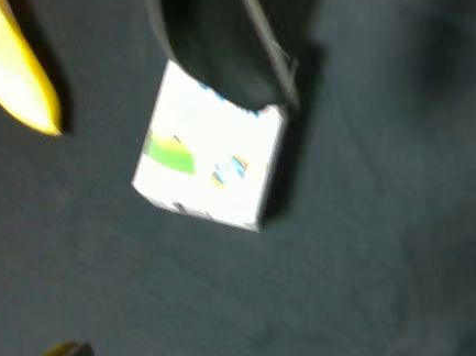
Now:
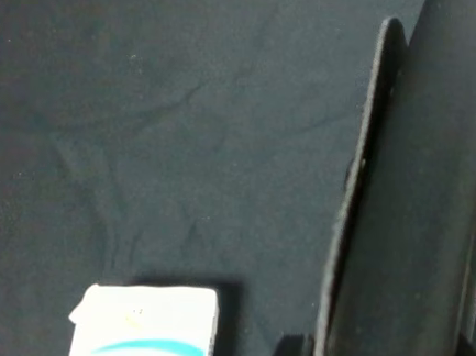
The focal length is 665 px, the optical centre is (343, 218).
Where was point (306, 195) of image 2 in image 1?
out of view
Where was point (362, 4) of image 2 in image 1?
out of view
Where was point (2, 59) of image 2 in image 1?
out of view
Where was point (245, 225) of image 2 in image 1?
[335, 1]
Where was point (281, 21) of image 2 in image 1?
out of view
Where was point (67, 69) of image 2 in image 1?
out of view
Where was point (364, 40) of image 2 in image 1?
out of view
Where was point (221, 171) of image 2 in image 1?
out of view
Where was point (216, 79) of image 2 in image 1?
out of view
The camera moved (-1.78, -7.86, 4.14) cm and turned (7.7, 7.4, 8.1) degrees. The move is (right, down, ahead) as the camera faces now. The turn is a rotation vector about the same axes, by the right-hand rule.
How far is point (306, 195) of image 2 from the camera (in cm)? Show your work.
In image 1: out of view, so can't triangulate
Depth ≈ 40.5 cm
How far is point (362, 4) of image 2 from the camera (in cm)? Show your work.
In image 1: out of view, so can't triangulate
Depth ≈ 45.7 cm
